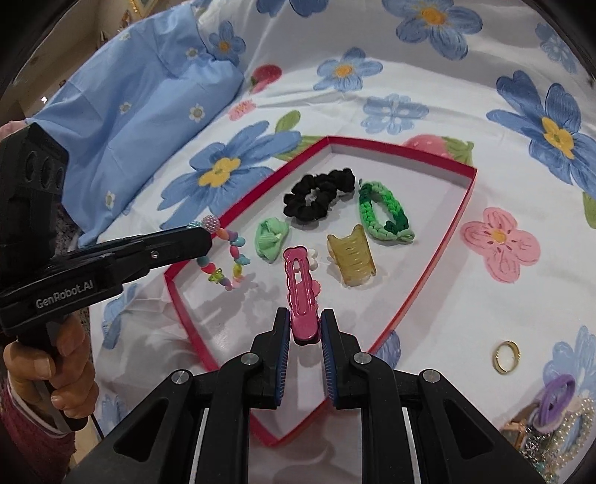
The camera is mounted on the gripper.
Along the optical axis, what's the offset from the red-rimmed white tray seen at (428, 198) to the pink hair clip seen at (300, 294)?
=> Estimated -7.4 centimetres.
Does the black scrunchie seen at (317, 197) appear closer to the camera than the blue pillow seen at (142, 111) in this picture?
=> yes
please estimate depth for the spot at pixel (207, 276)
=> 23.4 centimetres.
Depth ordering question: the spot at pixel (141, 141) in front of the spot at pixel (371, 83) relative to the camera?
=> no
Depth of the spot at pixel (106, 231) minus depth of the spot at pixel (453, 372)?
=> 28.7 centimetres behind.
